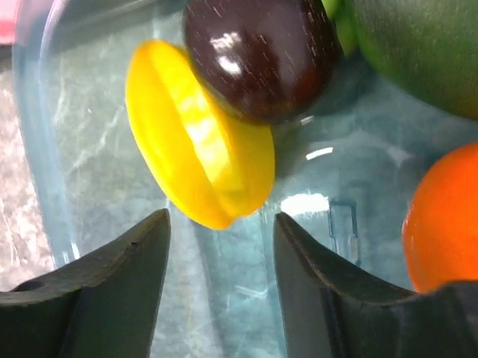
The remaining forward travel before the fingers are even with the dark round fruit seen at [261, 44] is 1.1 inches.
From the hand's current position, the orange seen at [466, 223] is to the right.
From the lens, the orange seen at [466, 223] is about 4.3 inches away.
With the gripper as reference, the dark round fruit seen at [261, 44] sits to the right.
